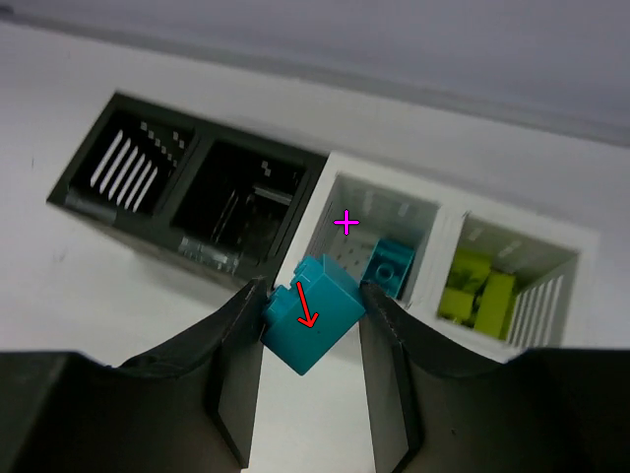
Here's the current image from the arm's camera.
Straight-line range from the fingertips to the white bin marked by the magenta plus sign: 216 mm.
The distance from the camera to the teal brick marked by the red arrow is 128 mm.
